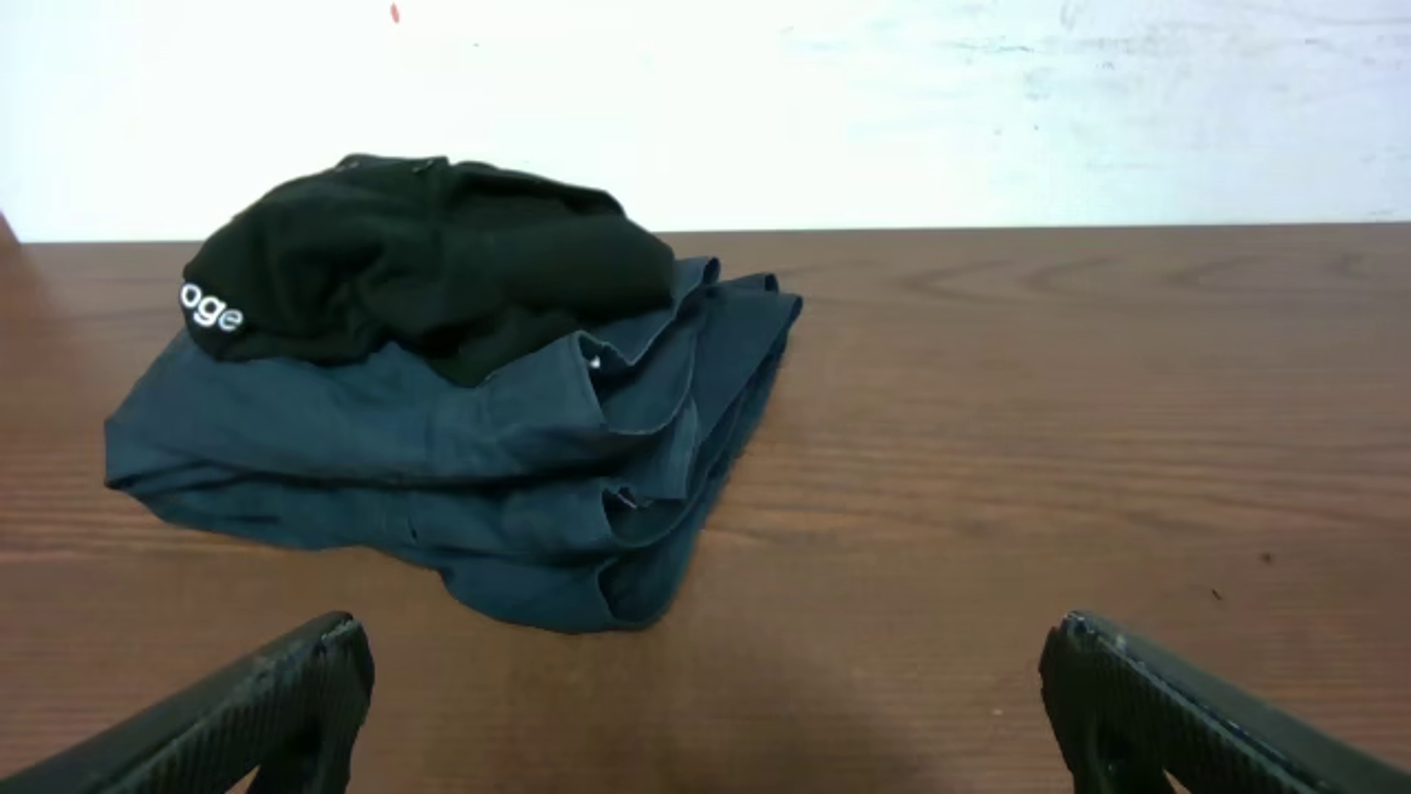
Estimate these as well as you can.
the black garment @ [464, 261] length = 0.197 m
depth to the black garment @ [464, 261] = 0.300 m
